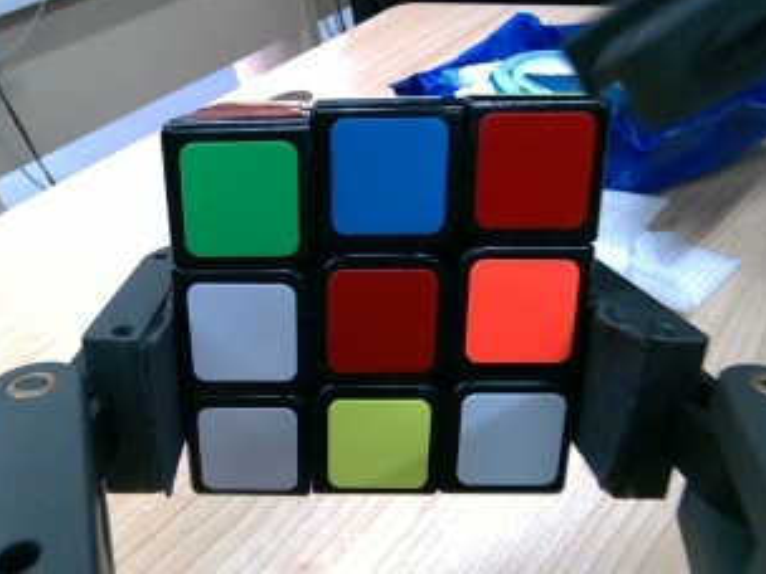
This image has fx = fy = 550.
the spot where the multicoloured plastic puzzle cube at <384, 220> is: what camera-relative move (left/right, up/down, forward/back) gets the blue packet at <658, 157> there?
5.9 inches left, 1.8 inches down and 6.7 inches back

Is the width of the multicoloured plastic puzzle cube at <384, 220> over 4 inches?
no

